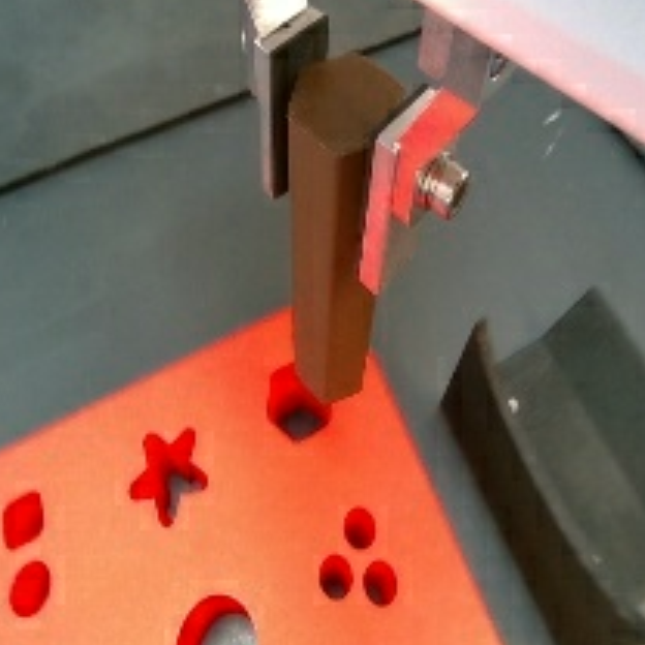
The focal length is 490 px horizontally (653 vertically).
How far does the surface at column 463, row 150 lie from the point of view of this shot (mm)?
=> The depth is 395 millimeters.
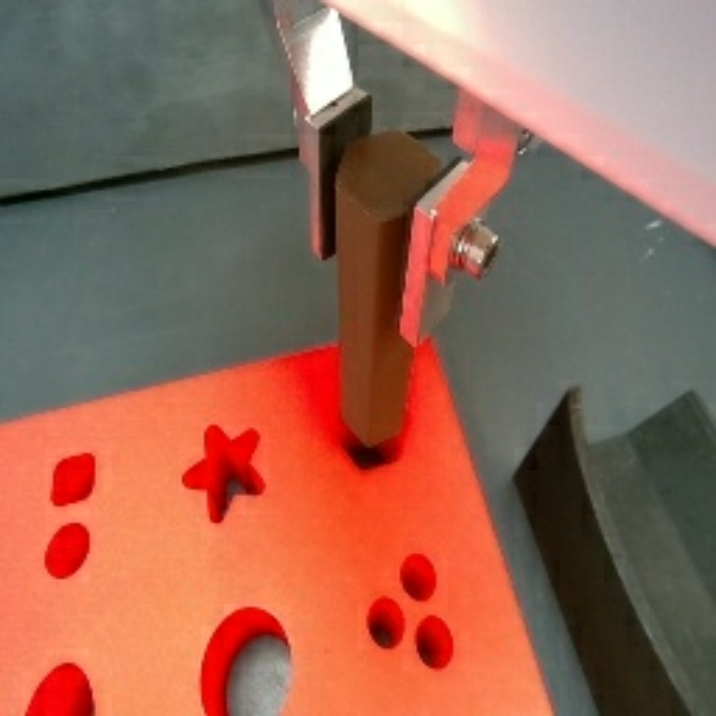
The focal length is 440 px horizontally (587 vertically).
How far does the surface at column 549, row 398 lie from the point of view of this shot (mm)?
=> The depth is 287 millimeters.
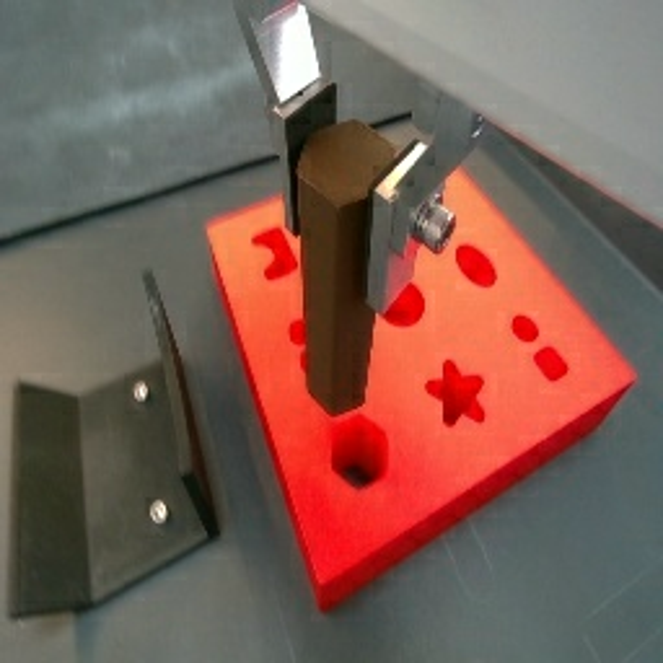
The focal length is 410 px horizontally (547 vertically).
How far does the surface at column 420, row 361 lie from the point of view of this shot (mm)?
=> The depth is 268 millimeters.
